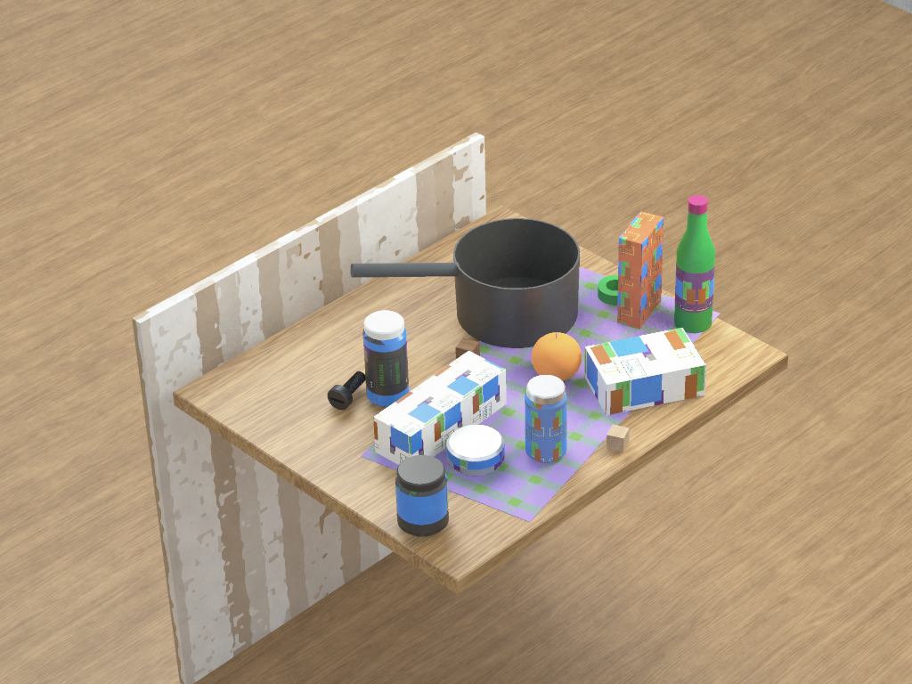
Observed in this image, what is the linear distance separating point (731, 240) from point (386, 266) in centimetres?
162.1

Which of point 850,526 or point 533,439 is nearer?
point 533,439

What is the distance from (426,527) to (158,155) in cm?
233.0

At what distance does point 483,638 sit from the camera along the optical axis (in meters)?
4.160

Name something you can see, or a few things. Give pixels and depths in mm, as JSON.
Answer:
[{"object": "jar", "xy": [545, 419], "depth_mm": 3443}]

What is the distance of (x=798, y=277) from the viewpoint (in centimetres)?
502.3

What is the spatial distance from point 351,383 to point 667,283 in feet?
5.027

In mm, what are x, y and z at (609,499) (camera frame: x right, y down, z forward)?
(288, 295, 4455)

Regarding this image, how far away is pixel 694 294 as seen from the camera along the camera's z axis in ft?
12.156

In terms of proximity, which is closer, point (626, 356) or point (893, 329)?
point (626, 356)

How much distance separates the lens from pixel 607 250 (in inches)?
201.67

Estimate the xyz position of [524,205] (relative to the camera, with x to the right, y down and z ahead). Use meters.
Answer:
(0.151, -0.304, 5.276)

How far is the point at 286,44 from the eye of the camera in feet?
19.336

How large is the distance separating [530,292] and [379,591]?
2.738ft

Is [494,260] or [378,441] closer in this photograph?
[378,441]

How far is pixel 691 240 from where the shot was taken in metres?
3.661

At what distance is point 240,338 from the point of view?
149.73 inches

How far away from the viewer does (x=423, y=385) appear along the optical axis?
3547mm
